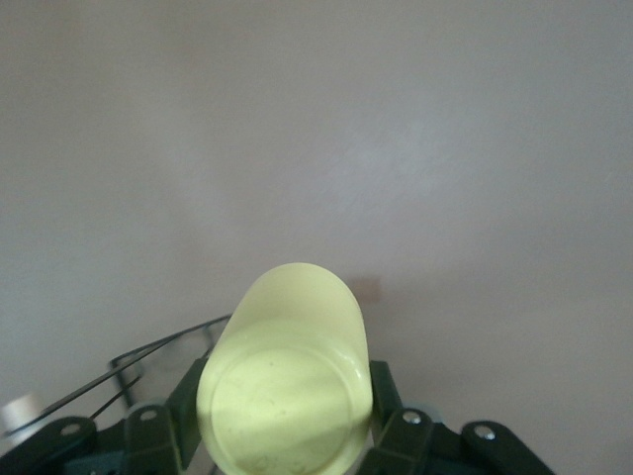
- Tell me the distance between the spot at <320, 444> and the spot at <251, 183>. In mm, please. A rough figure will do.
- 281mm
- How far back from the lens is the spot at <116, 102>, in mm? A rough figure will do.
- 378mm
- What's the depth to the spot at <15, 339>, in mm? A rough figure will do.
- 393mm
